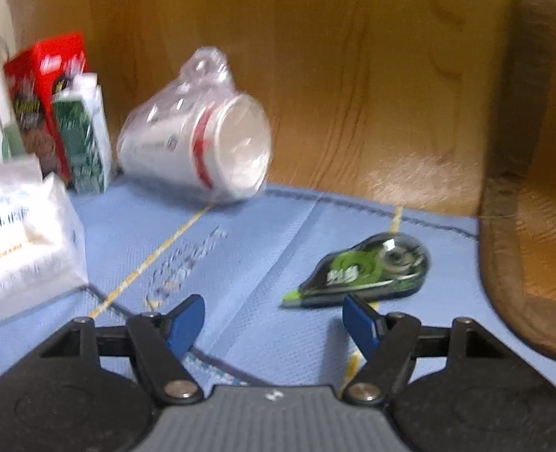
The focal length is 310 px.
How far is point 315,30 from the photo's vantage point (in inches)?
9.79

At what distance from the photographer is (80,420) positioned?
0.041 metres

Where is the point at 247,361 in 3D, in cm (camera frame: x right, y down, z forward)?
(-1.5, 6.8, 14.6)

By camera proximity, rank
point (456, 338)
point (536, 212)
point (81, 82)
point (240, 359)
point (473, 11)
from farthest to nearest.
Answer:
point (81, 82) > point (536, 212) > point (473, 11) > point (240, 359) > point (456, 338)

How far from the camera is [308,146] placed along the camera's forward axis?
302 mm

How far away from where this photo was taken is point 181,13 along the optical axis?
27.2 cm

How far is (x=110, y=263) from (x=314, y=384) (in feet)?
0.548

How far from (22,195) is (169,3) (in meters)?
0.259

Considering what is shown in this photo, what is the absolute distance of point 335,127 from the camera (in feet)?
0.968

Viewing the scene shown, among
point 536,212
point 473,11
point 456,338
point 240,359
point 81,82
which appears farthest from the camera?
point 81,82

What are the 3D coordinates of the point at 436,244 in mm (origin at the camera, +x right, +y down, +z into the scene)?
(120, 14, 213)

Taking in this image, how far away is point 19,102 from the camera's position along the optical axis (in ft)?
0.832

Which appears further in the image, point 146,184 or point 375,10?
point 146,184

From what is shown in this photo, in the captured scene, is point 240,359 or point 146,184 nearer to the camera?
point 240,359

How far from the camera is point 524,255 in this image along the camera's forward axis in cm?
18.3

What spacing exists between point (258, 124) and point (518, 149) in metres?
0.247

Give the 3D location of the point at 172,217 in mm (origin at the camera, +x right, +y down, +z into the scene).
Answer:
(-90, -7, 253)

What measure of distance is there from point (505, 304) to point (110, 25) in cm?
50.2

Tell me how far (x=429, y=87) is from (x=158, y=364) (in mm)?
293

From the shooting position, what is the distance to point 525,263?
0.576 feet

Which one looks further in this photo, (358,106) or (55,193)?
(358,106)

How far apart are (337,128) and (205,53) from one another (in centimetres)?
15.2

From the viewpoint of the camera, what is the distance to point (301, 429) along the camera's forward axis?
0.047 m
